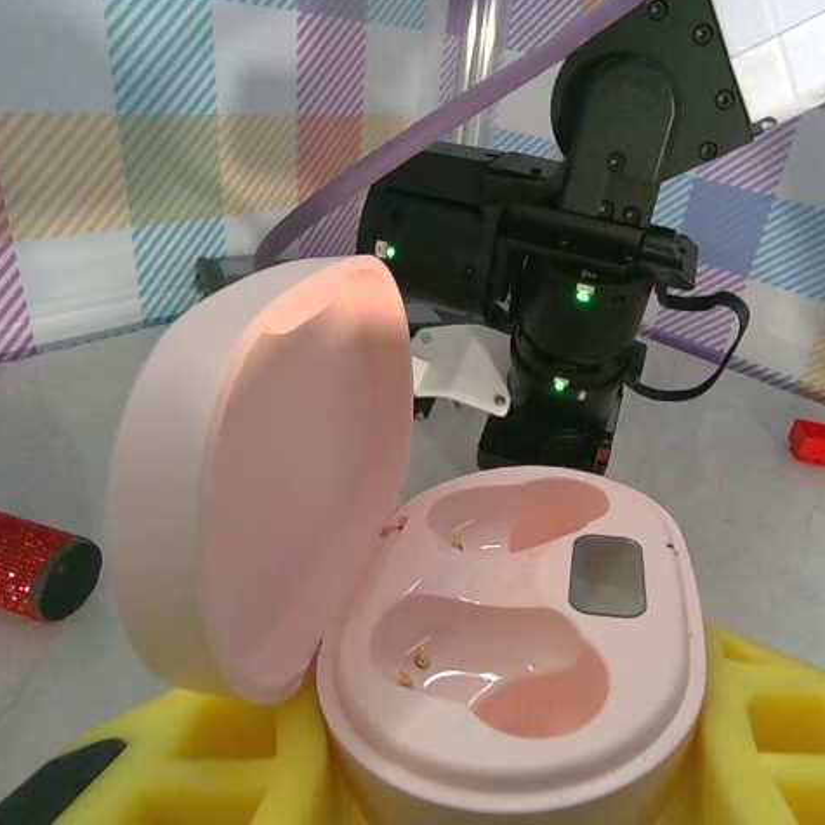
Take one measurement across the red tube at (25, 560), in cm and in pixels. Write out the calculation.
Physical span ≈ 3.9 cm
Opposite edges: (9, 612), (37, 523)
Span in pixels = sqrt((37 - 9)^2 + (612 - 523)^2) = 93 px
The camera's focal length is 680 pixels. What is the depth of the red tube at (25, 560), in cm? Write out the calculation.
Depth = focal length * physical span / span in pixels = 680 * 3.9 / 93 = 28.5 cm
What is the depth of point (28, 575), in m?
0.29
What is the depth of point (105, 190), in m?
0.53
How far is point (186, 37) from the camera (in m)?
0.54
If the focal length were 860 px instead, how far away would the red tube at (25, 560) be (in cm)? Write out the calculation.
Depth = focal length * physical span / span in pixels = 860 * 3.9 / 93 = 36.1 cm
